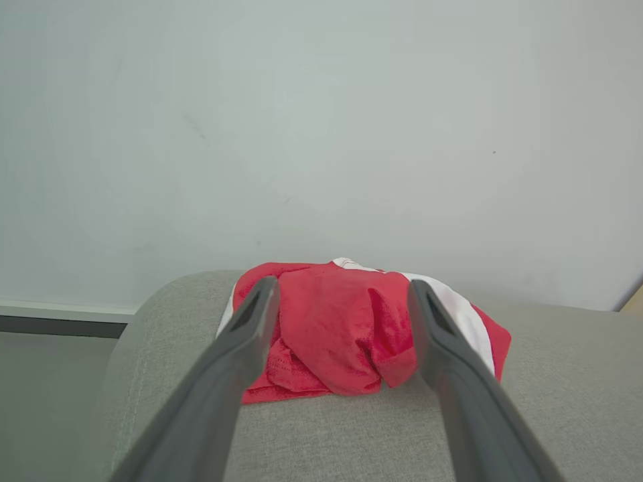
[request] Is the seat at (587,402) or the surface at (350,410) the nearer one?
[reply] The surface at (350,410).
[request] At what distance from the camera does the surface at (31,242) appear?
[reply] 21.1 inches.
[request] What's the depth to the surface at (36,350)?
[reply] 22.7 inches.
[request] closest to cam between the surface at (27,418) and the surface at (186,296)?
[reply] The surface at (186,296).
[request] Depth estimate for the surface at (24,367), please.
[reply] 21.4 inches.
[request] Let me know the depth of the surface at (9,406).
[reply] 19.0 inches.
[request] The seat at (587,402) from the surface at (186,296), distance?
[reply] 15.7 inches.
